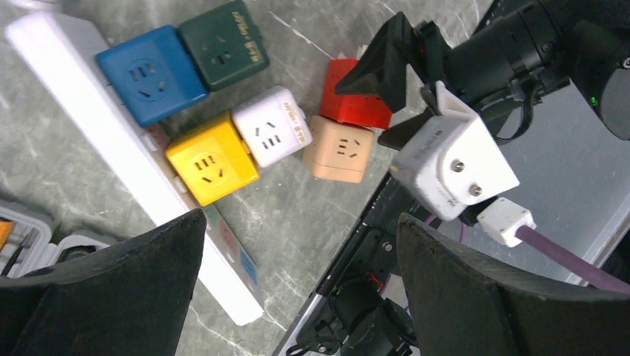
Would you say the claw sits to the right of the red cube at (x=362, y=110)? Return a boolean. False
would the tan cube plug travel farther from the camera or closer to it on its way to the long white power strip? Closer
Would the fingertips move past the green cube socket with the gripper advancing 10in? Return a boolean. True
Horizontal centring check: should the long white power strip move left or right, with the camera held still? Right
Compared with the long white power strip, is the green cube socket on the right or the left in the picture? Right
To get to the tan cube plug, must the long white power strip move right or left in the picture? Right
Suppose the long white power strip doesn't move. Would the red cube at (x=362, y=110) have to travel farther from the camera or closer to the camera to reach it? Closer
